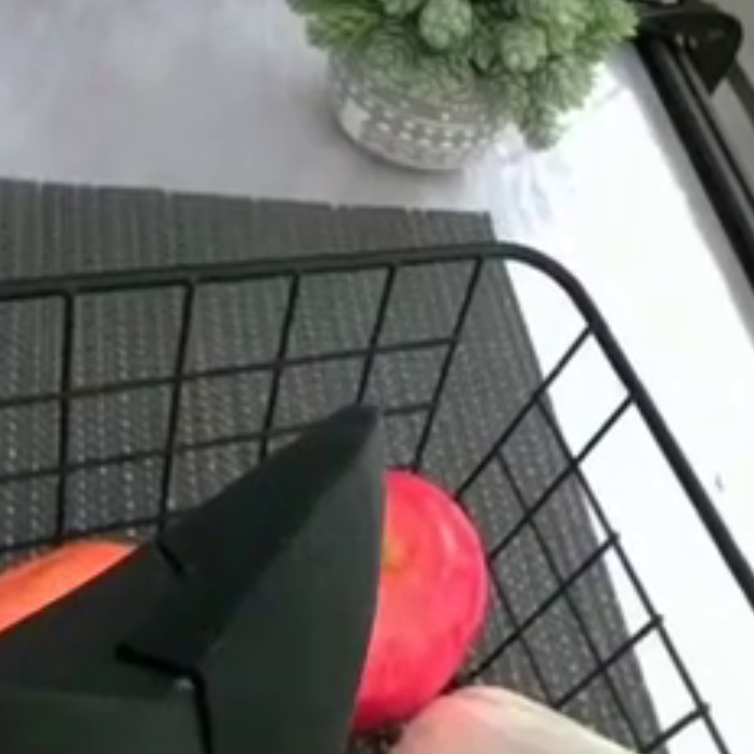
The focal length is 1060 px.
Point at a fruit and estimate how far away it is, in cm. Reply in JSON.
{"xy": [430, 570], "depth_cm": 29.3}
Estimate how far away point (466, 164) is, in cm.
50.0
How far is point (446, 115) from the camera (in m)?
0.463
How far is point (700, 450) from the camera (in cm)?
45.3
